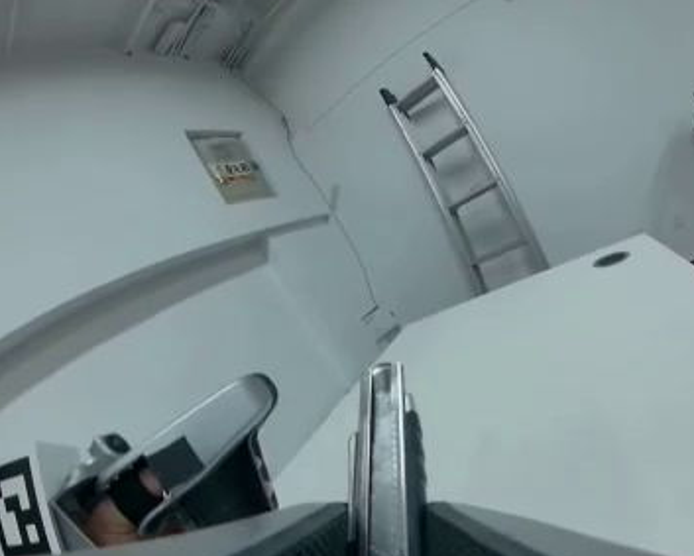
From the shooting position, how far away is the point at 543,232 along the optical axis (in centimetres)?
168.3

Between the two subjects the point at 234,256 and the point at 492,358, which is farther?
the point at 234,256

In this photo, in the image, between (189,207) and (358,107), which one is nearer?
(189,207)

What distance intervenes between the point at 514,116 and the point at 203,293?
6.645 ft

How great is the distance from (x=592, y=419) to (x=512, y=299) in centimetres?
39.6

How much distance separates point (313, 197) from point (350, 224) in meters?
0.346

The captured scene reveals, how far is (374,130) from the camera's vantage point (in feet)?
6.832

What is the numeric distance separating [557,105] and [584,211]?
2.173ft

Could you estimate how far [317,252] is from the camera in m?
2.139

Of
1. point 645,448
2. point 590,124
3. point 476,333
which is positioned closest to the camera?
point 645,448

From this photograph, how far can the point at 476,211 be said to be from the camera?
1.876 m

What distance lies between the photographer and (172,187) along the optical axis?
145.1 cm

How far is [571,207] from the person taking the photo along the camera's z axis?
1.567 m

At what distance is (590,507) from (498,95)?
2134 mm

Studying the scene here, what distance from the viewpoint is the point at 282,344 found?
166.8 centimetres

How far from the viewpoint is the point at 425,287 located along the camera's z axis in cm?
216.1

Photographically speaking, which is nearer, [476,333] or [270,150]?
[476,333]

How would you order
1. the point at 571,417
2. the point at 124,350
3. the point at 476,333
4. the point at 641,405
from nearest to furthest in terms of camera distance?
the point at 641,405 < the point at 571,417 < the point at 476,333 < the point at 124,350

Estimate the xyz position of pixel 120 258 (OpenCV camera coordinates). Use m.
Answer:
(-0.921, -0.122, 1.112)

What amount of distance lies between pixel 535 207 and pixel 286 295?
5.419 ft

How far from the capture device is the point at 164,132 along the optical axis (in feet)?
5.126

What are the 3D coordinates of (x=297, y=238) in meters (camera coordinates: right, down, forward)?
(-0.333, -0.271, 2.072)

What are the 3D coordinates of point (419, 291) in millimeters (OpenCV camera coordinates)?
(541, 92, 2189)
